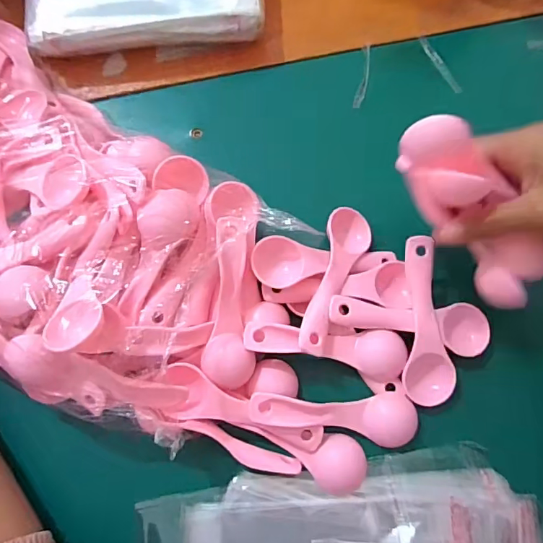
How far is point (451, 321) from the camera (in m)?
0.301
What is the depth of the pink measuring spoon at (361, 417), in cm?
29.7
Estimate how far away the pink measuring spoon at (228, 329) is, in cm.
29.8
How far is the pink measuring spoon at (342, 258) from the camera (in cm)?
31.7
